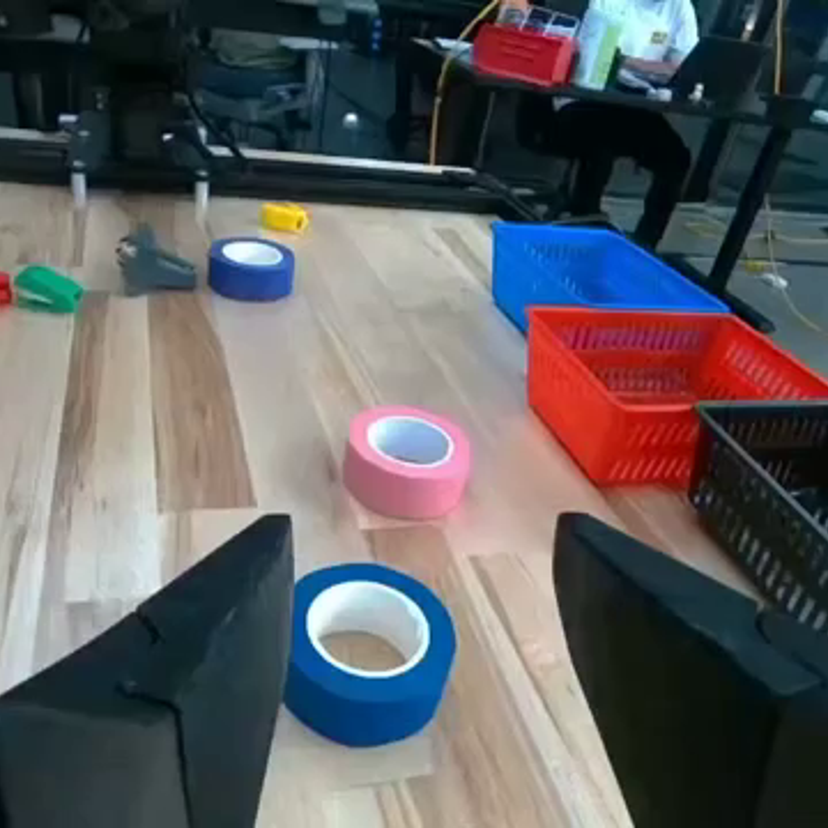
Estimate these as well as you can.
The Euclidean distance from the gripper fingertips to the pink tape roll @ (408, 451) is 0.260 metres.
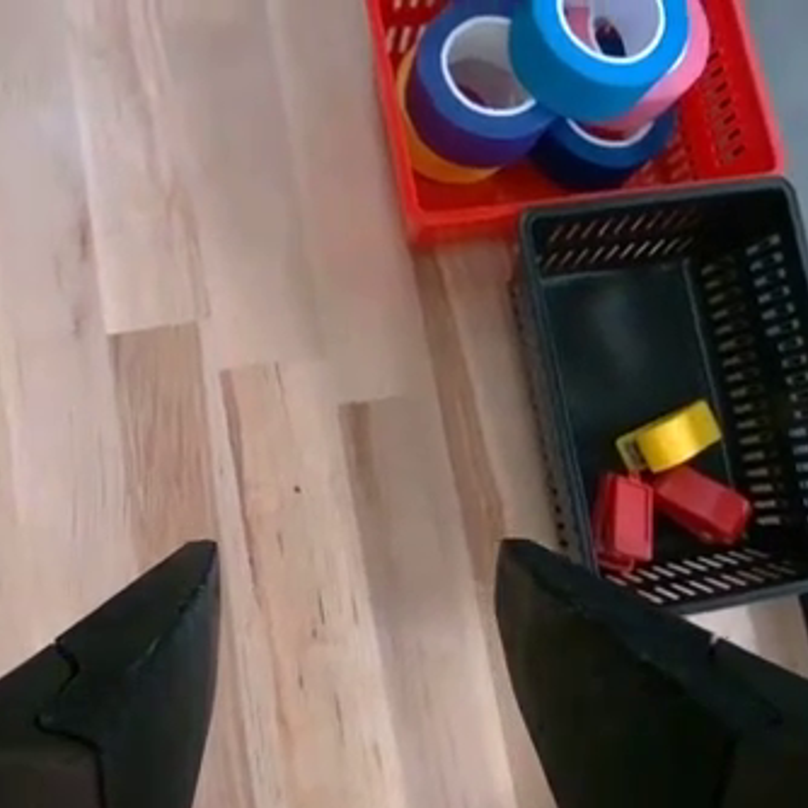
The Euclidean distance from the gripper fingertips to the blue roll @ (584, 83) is 0.245 metres.
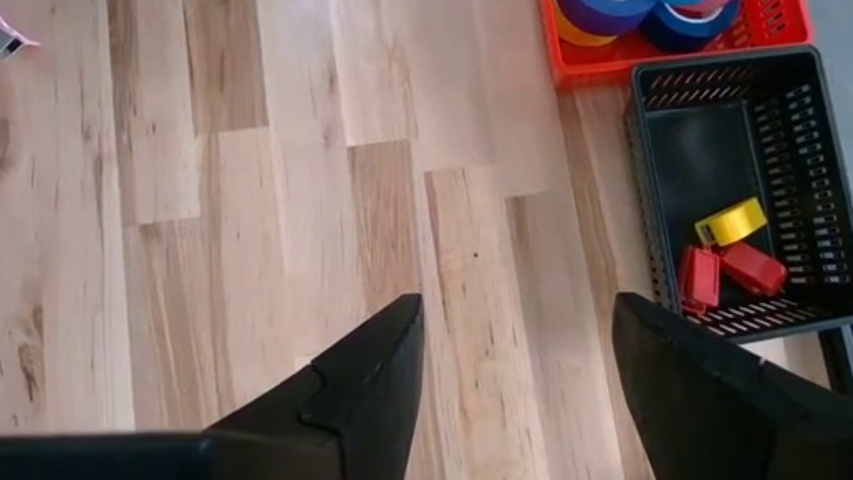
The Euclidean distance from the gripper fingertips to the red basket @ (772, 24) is 0.304 metres.
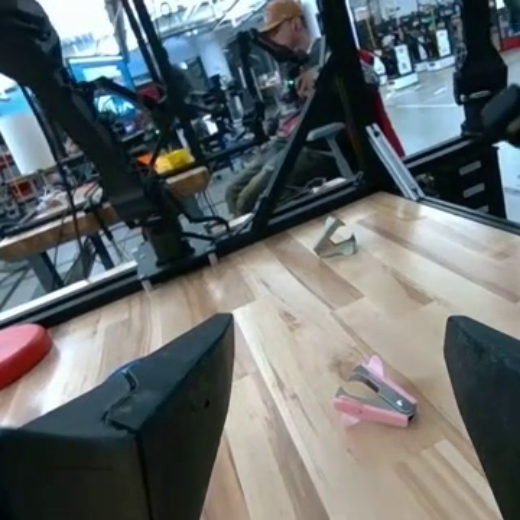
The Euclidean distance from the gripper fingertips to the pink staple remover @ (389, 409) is 0.233 metres.
